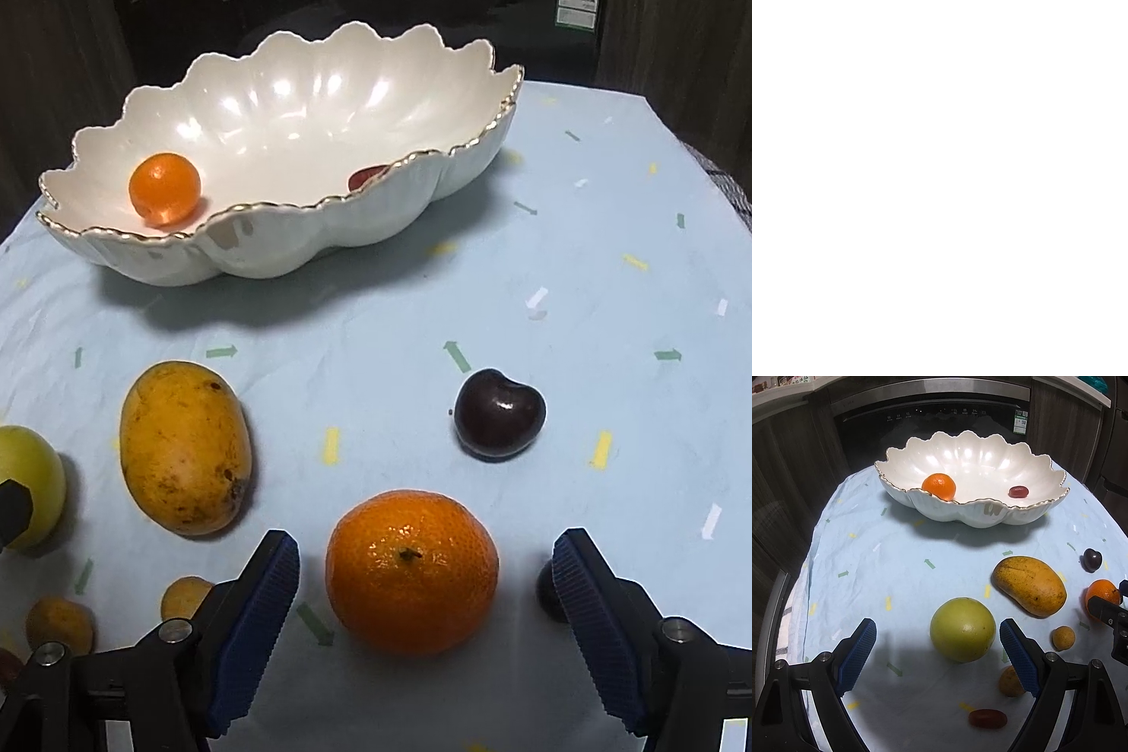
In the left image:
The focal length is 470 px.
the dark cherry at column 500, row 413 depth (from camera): 14.7 centimetres
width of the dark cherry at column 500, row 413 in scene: 2.9 centimetres
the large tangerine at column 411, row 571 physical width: 4.6 centimetres
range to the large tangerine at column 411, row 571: 10.8 centimetres
